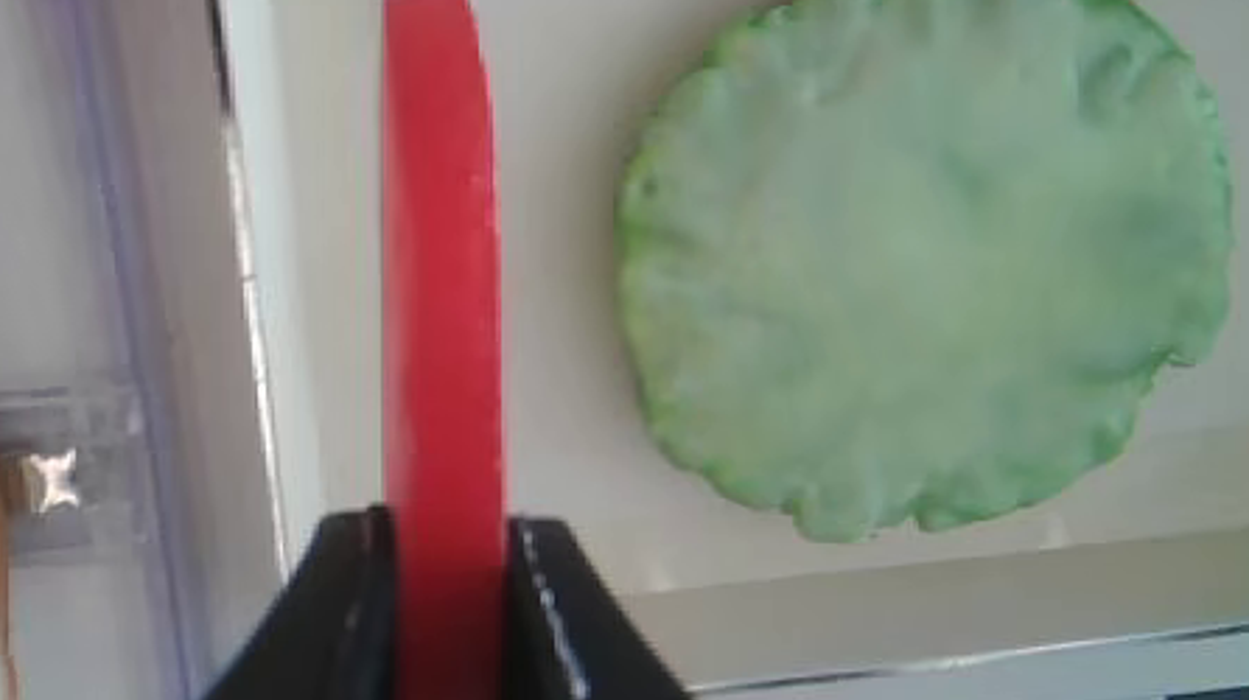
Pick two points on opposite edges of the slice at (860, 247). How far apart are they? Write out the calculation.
Physical size ~ 11.4 cm
Edges: (619, 288), (1227, 186)
Size in the image = sqrt((1227 - 619)**2 + (288 - 186)**2) = 616 px
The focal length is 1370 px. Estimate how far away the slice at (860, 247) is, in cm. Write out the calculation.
Depth = focal length * physical size / size in the image = 1370 * 11.4 / 616 = 25.4 cm
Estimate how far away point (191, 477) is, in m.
0.28
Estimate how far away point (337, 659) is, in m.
0.09
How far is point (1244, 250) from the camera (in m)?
0.29
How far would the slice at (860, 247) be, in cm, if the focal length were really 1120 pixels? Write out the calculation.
Depth = focal length * physical size / size in the image = 1120 * 11.4 / 616 = 20.7 cm
